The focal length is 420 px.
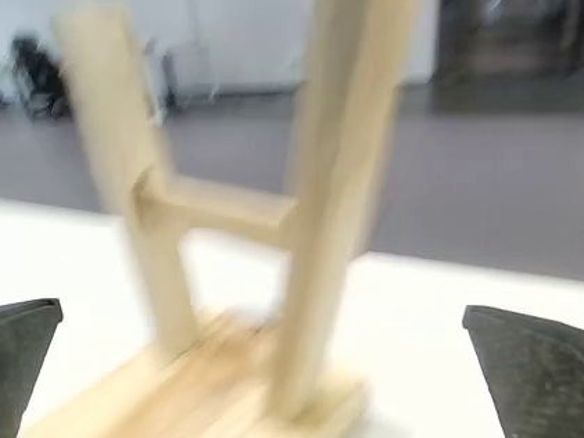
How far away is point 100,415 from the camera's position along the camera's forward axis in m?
0.25

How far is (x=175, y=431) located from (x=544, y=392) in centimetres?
22.4

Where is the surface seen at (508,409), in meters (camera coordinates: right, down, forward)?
(0.042, 0.037, 0.079)

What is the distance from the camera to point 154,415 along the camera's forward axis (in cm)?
24.9

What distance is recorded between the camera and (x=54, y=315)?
9.1cm

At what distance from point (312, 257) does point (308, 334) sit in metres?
0.05

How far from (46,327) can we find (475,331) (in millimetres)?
94

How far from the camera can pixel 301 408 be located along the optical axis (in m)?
0.24

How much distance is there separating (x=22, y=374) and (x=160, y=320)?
0.674ft

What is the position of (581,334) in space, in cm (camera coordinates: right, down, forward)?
(4.7, 1.9, 6.9)

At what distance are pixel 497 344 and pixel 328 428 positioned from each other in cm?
18.1

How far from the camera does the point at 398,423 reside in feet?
0.79

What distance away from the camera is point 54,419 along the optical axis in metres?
0.25

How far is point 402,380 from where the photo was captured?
271 millimetres

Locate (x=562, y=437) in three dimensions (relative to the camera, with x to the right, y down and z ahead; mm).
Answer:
(43, 34, 65)

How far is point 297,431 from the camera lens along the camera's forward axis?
0.23 m

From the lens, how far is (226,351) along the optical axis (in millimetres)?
301

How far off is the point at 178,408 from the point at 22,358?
0.20 metres
